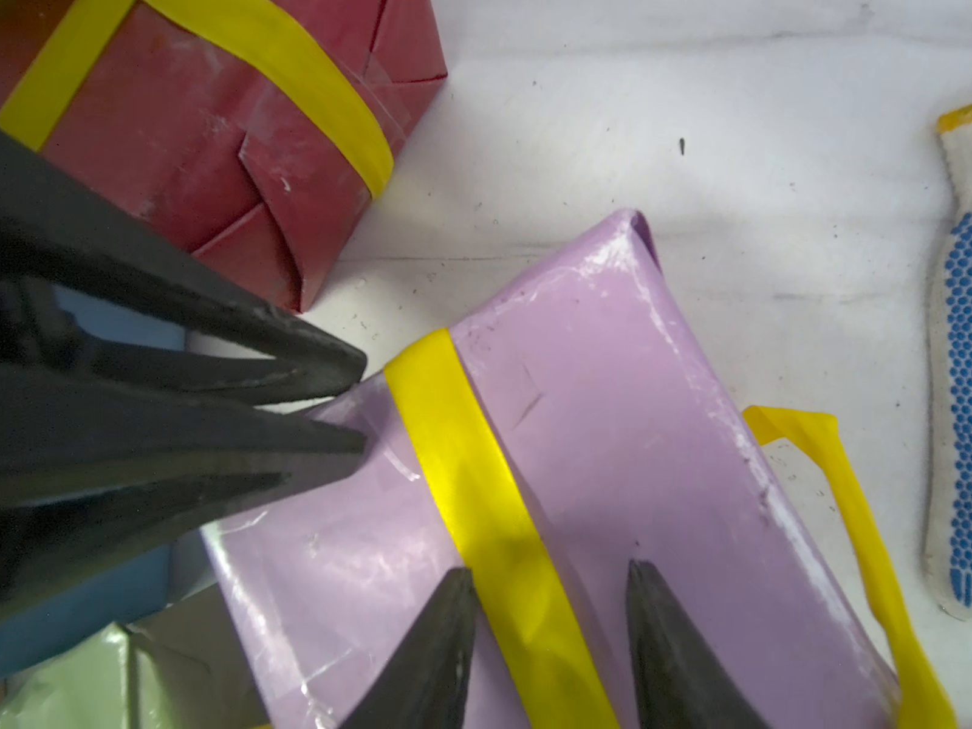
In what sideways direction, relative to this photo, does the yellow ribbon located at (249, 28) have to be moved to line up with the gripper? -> right
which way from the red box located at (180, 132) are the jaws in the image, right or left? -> right
